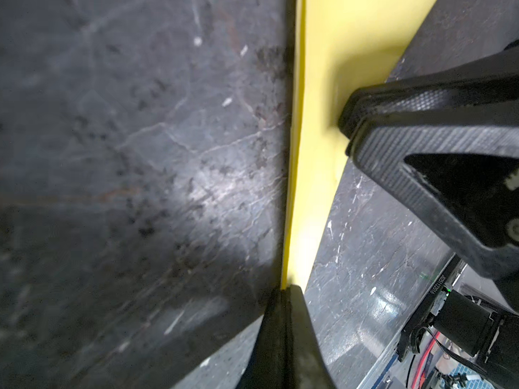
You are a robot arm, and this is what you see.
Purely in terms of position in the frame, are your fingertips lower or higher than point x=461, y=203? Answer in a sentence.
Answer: The fingertips are lower in the frame.
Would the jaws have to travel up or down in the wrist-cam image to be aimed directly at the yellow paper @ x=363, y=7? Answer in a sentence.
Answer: Per the wrist feed, pointing the jaws at the yellow paper needs a move up.
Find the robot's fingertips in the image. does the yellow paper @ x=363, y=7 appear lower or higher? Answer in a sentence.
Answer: The yellow paper @ x=363, y=7 is higher in the image.
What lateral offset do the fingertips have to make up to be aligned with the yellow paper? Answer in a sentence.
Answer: The lateral move that lines the hand up with the yellow paper is 2.5 cm right.
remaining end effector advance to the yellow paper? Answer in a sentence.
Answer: The forward distance from the fingertips along the gripper's pointing direction to the yellow paper is 2.6 cm.
